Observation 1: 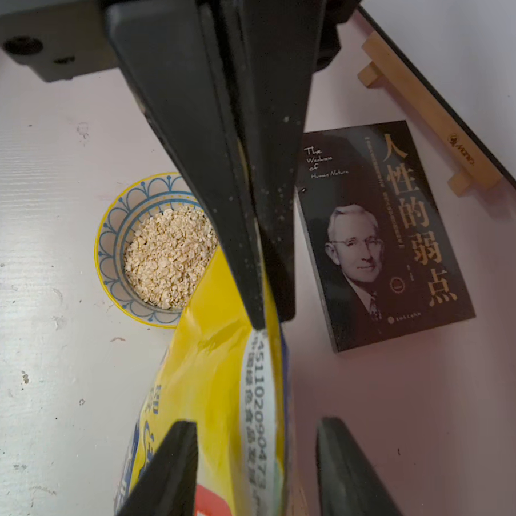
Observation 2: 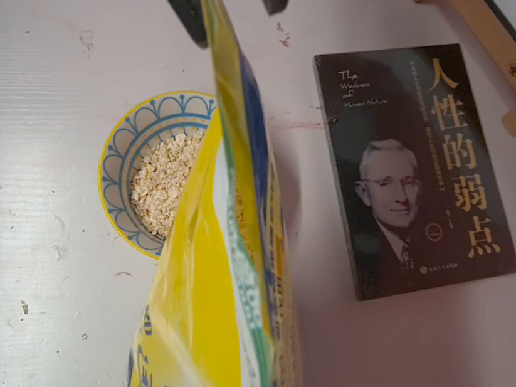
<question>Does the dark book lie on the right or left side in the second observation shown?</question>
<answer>Right</answer>
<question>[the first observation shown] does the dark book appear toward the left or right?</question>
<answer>Right</answer>
